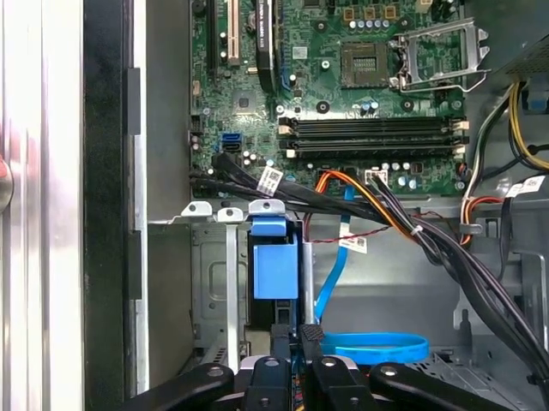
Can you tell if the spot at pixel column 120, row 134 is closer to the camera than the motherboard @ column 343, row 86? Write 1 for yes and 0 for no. 1
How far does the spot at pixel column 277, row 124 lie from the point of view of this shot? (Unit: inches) Looks like 12.0 in.
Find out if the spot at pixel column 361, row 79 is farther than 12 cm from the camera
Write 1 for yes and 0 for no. 1
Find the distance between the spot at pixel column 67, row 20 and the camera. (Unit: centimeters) Maybe 33.6 cm.
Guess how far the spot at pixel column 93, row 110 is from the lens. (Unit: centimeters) Roughly 15.2 cm.
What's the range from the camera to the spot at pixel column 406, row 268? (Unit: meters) The depth is 0.314 m.
